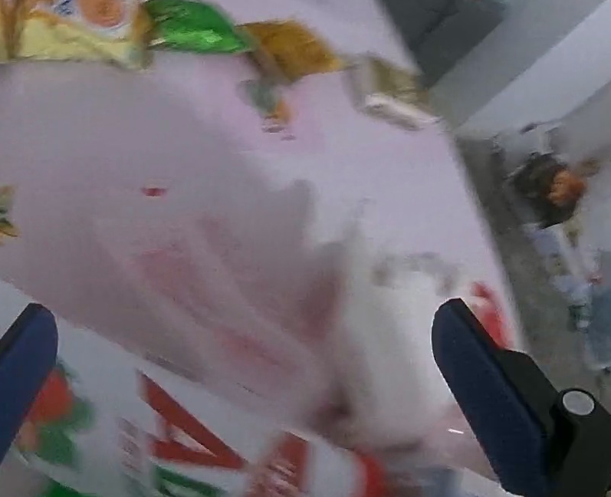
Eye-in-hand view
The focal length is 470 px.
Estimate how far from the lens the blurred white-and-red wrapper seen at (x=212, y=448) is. 15.7 cm or so.
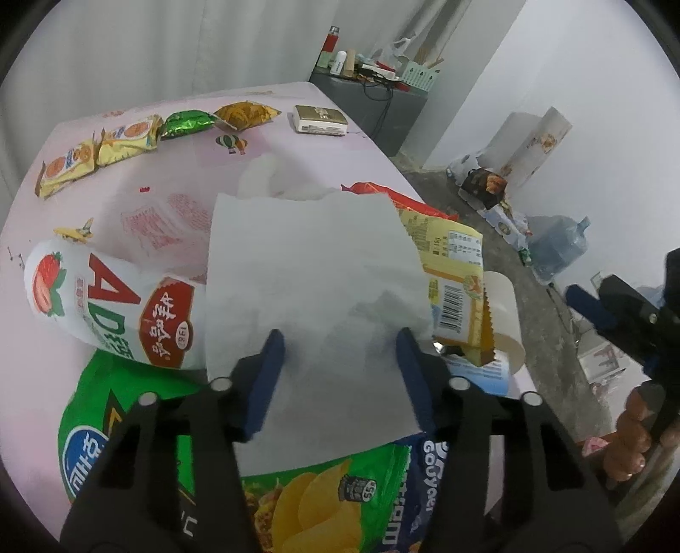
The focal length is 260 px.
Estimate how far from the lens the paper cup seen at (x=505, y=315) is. 17.1 cm or so.
